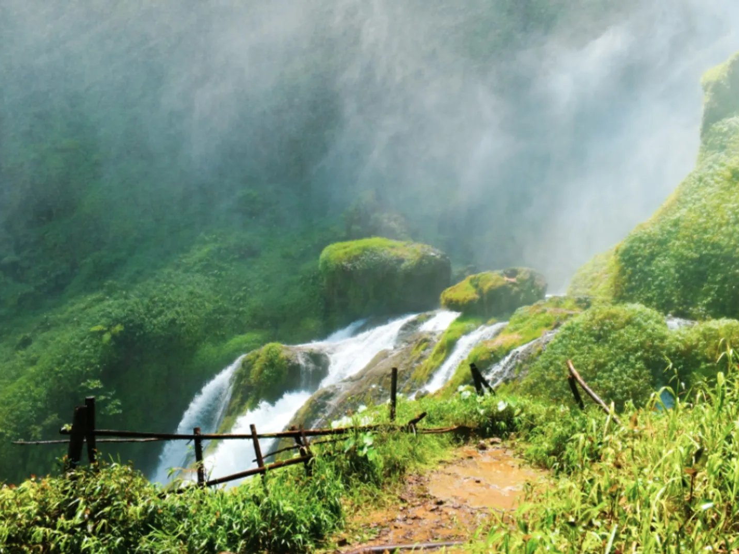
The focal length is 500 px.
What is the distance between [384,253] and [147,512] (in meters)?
18.4

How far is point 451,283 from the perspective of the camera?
22174 mm

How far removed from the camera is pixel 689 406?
5599mm

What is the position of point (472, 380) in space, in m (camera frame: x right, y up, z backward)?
(2.16, -2.18, -10.45)

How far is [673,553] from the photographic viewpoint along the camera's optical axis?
2.31 metres

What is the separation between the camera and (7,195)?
3020 cm

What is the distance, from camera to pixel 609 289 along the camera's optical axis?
11.2 m

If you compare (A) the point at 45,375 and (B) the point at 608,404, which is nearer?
(B) the point at 608,404

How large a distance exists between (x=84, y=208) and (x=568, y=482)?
32.9 meters

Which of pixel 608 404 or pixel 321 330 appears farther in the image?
pixel 321 330

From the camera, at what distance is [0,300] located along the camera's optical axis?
82.6 feet

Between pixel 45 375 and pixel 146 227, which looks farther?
pixel 146 227

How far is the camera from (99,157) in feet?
106

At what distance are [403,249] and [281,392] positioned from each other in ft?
29.2

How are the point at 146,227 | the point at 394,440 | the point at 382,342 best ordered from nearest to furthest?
the point at 394,440 → the point at 382,342 → the point at 146,227

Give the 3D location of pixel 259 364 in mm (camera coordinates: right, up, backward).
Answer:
(-3650, -2920, -16372)

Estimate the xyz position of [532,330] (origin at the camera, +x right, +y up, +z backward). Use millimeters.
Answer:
(3423, -1141, -10554)

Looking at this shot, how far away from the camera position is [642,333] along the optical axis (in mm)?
8294

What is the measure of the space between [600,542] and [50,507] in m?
3.42

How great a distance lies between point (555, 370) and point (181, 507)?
683 cm

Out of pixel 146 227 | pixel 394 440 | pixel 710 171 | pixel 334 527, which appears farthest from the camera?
pixel 146 227

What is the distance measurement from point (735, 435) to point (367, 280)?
18976 mm

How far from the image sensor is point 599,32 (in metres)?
28.8
